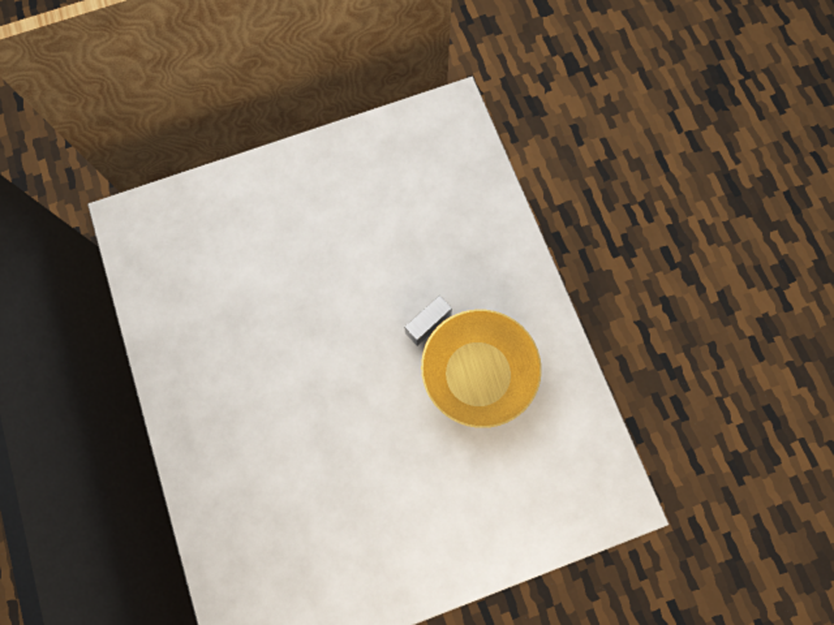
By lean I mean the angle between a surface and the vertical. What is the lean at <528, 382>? roughly 29 deg
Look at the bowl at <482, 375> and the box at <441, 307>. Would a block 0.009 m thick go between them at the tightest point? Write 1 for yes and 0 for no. 1
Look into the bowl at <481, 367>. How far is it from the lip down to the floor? roughly 0.058 m
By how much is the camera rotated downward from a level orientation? roughly 75 deg
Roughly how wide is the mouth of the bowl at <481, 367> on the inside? roughly 0.165 m
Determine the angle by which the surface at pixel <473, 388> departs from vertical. roughly 90 deg
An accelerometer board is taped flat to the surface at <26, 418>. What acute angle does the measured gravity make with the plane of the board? roughly 0 deg
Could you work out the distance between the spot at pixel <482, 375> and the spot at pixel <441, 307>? roughly 0.120 m
